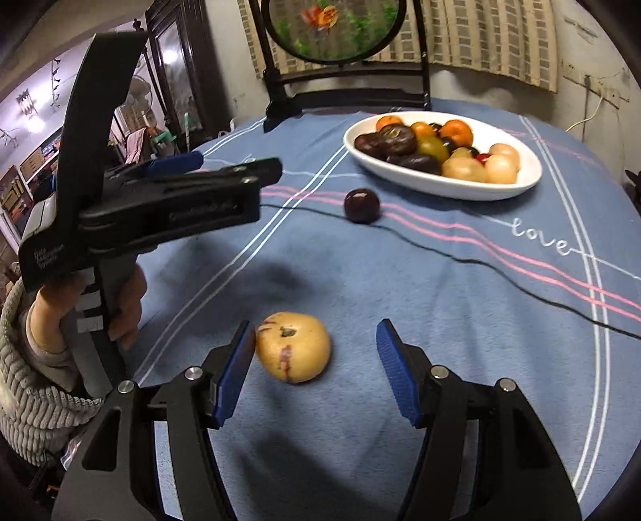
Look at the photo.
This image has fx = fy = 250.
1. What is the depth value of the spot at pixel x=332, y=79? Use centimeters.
About 97 centimeters from the camera.
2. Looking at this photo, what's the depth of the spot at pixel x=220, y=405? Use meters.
0.06 meters, roughly.
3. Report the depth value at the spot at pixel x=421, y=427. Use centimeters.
Around 6 centimeters.
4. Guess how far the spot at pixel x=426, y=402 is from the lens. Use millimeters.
Estimated at 64 millimeters.
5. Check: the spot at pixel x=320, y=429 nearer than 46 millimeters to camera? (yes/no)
no
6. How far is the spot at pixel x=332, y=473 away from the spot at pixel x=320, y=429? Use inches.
I get 1 inch.
